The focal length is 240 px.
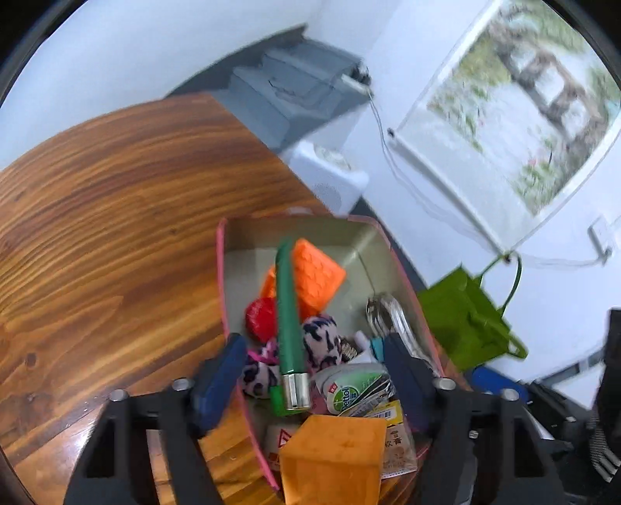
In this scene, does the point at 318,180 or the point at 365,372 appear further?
the point at 318,180

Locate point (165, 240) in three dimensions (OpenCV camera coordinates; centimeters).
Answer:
(-16.7, -3.7, 22.9)

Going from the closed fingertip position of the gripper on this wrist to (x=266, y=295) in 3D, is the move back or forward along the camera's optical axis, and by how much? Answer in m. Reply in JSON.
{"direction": "forward", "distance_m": 0.084}

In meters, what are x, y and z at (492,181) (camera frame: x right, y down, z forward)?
(0.723, -0.371, 0.718)

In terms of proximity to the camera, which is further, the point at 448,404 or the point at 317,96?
the point at 317,96

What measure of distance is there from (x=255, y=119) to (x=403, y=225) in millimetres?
1039

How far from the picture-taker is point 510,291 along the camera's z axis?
31.70 inches

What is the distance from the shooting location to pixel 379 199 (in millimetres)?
1228

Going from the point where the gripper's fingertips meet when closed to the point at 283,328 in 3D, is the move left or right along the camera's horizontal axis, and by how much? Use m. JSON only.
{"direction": "left", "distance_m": 0.020}

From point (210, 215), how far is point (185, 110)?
1.128 feet

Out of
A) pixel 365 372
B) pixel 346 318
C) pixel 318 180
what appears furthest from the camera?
pixel 318 180

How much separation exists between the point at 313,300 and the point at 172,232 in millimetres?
181

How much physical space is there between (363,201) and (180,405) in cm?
137.5

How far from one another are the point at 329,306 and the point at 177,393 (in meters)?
0.203

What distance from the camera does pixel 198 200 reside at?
0.273 metres

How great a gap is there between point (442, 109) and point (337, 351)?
1073 mm

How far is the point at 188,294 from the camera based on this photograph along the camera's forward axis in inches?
8.32

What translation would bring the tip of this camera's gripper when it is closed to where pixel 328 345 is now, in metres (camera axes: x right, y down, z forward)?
(0.011, 0.019, 0.043)

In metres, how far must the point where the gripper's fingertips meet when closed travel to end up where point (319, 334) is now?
0.041

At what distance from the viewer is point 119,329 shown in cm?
16.5

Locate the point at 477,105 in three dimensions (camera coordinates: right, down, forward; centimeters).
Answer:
(65.6, -67.3, 60.9)

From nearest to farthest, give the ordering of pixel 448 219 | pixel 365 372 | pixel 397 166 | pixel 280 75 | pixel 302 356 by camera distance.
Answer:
pixel 302 356, pixel 365 372, pixel 448 219, pixel 397 166, pixel 280 75

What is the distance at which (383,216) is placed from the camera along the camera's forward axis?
49.17 inches

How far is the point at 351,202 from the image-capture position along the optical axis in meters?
0.684

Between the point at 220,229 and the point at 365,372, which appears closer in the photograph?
the point at 365,372

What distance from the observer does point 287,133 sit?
3.382 feet

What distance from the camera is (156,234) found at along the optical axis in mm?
228
